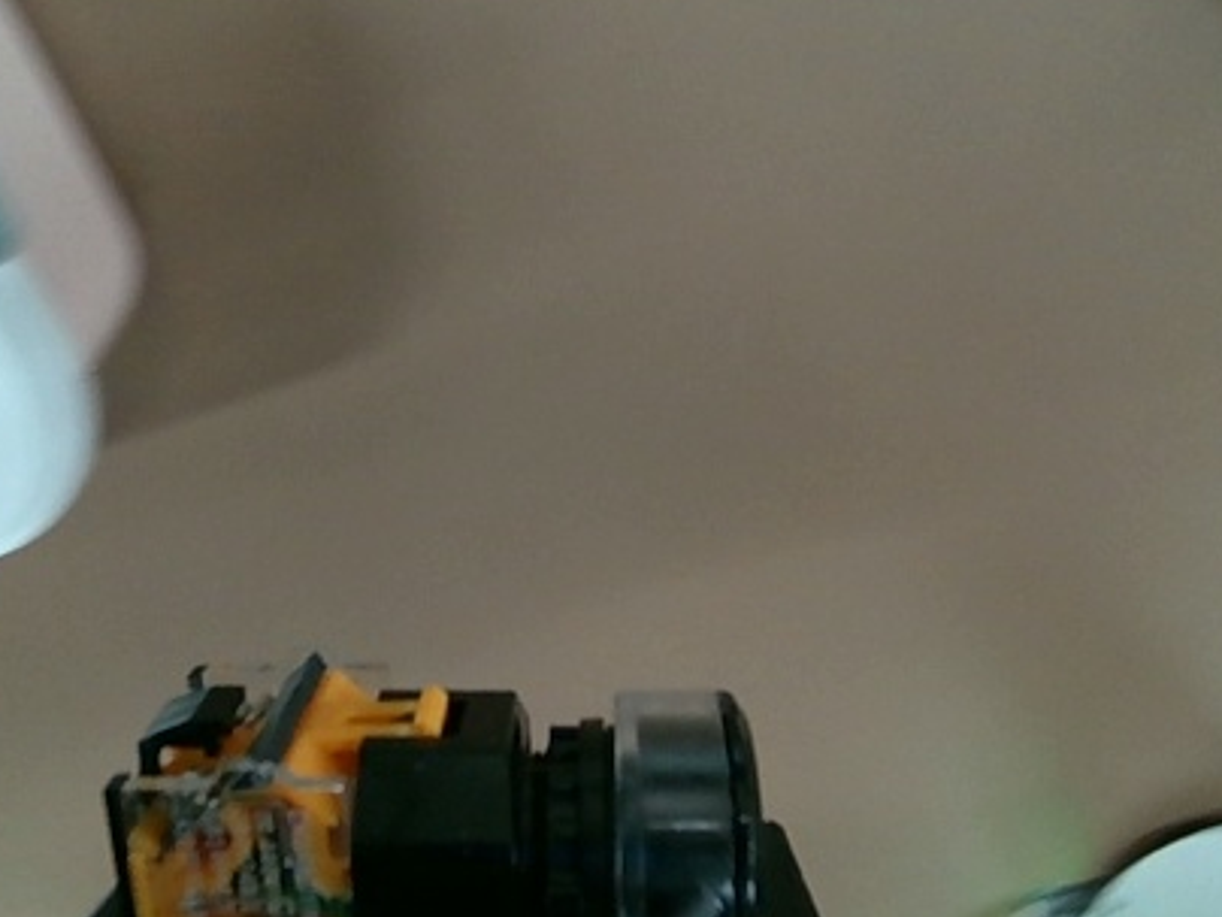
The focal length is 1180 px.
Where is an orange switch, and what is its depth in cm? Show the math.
Location: (388, 857)
Edges: (121, 870), (756, 847)
Span in pixels = √((756 - 121)² + (870 - 847)²) = 635 px
Physical span ≈ 6.8 cm
Distance = focal length · physical span / span in pixels = 1180 · 6.8 / 635 = 12.6 cm
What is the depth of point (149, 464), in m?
0.537
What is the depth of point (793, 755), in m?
0.606
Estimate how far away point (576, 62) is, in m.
0.446
